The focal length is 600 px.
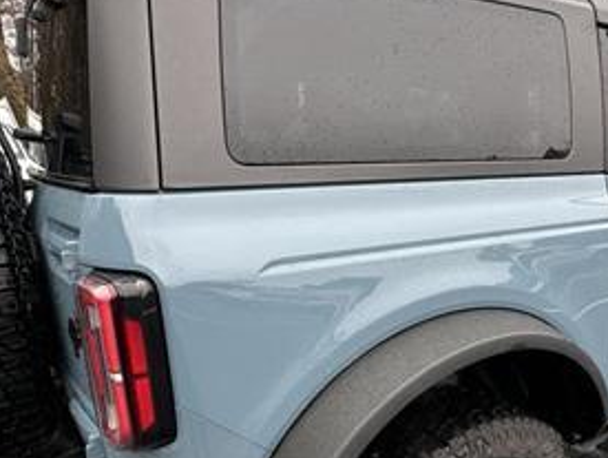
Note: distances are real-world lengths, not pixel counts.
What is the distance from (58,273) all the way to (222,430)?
2.04ft

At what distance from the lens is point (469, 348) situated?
1.35 metres

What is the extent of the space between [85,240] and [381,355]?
648mm

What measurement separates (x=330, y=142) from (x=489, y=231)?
46 centimetres

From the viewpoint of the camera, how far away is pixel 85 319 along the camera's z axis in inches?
49.4

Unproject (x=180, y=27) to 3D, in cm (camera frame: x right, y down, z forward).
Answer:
(-22, -38, 129)

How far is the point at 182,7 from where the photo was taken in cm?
130

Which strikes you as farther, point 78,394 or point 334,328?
point 78,394

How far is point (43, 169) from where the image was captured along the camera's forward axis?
2118 mm

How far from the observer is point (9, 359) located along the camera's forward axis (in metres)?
1.57

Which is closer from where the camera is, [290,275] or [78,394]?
[290,275]

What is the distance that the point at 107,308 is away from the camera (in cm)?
118

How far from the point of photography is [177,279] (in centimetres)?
117

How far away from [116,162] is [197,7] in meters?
0.35

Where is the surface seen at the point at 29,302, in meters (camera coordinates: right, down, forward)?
(-0.65, 0.19, 1.61)

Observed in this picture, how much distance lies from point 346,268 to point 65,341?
83 cm

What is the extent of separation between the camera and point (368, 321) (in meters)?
1.32

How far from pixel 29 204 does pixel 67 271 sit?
587 mm

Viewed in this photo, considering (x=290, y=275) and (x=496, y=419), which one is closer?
(x=290, y=275)

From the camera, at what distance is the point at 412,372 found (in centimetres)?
129

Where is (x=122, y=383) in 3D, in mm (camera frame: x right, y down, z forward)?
(-332, 305, 1202)
